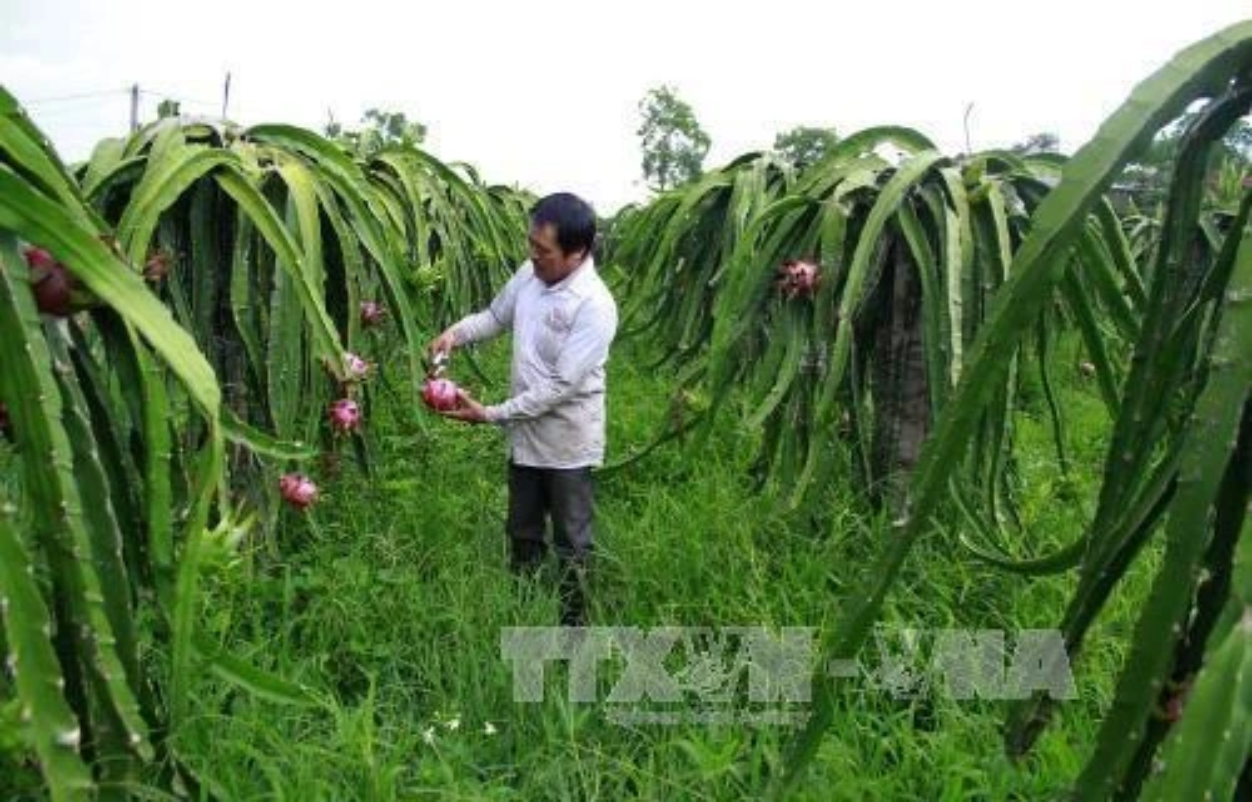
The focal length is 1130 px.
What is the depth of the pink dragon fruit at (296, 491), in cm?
202.8
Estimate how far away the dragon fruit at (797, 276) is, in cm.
228.7
